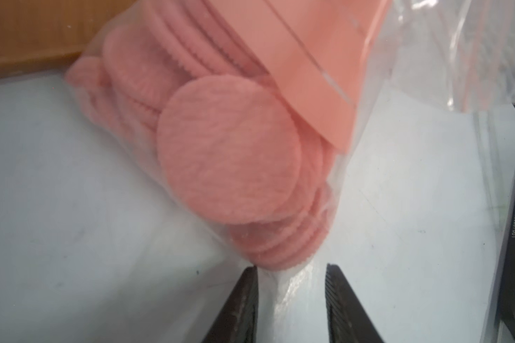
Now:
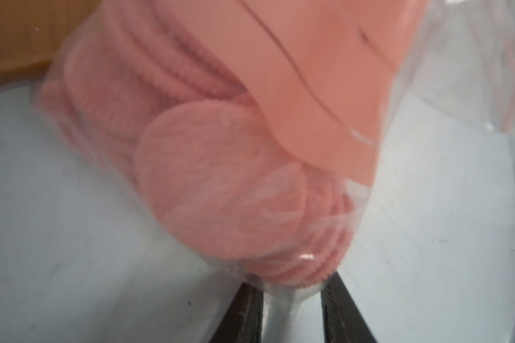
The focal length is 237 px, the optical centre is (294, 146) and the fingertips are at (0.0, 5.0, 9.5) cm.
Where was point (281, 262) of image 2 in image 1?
[271, 235]
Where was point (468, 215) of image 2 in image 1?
[443, 212]
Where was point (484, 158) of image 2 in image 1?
[456, 164]
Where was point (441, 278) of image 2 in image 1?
[420, 264]
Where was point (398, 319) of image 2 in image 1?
[382, 298]
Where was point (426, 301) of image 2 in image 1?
[407, 284]
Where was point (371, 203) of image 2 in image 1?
[357, 193]
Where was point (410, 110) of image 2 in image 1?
[390, 109]
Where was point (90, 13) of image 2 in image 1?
[124, 9]
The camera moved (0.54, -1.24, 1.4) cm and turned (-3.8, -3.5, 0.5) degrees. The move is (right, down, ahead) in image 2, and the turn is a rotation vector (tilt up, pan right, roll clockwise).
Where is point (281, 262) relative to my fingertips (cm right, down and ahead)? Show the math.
Same point in image 1: (271, 235)
Lens distortion: small
With the camera's turn undone = (271, 235) rotated by (3.8, 3.5, -0.5) degrees = (287, 217)
Parallax in y = 217 − 262 = -45 px
Pixels from centre = 217 − 146 = 71 px
Depth = (focal length × move down − pixels from centre × move ahead) / parallax = (237 × (-1.24) − 71 × 1.4) / (-45) = (-293.88 − 99.4) / (-45) = -393.28 / (-45) = 8.7 cm
Right of the camera ≈ -0.5 cm
Down from the camera ≈ 4.0 cm
From the fingertips = (right, down, depth) − fingertips = (-0.5, 4.0, 8.7) − (0.0, 5.0, 9.5) = (-0.5, -1.0, -0.8) cm
Between the fingers? maybe
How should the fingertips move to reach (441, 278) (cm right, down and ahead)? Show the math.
Same point in image 1: (420, 264)
Lens distortion: small
With the camera's turn undone = (420, 264) rotated by (3.8, 3.5, -0.5) degrees = (436, 248)
Parallax in y = 248 − 278 = -30 px
Pixels from centre = 248 − 146 = 102 px
Depth = (focal length × move down − pixels from centre × move ahead) / parallax = (237 × (-1.24) − 102 × 1.4) / (-30) = (-293.88 − 142.8) / (-30) = -436.68 / (-30) = 14.6 cm
Right of the camera ≈ 9.1 cm
Down from the camera ≈ 7.7 cm
From the fingertips = (right, down, depth) − fingertips = (9.1, 7.7, 14.6) − (0.0, 5.0, 9.5) = (9.1, 2.7, 5.1) cm
Between the fingers? no
